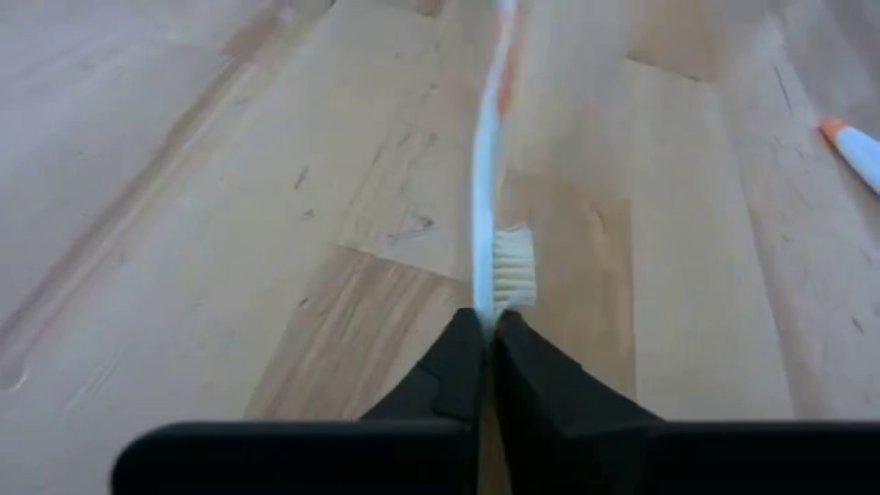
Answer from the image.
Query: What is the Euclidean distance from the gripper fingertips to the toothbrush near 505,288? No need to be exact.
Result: around 1 centimetre
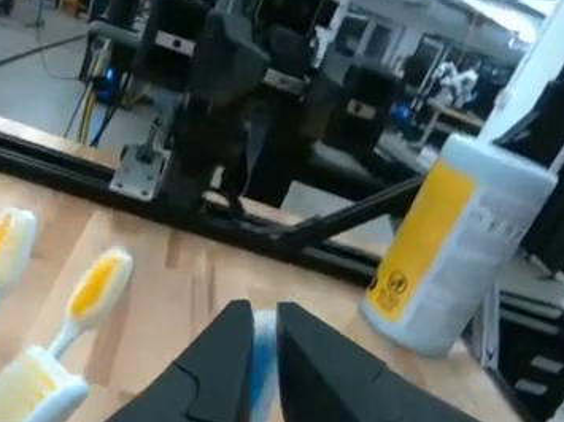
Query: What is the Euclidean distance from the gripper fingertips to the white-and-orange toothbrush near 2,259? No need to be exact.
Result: around 11 centimetres
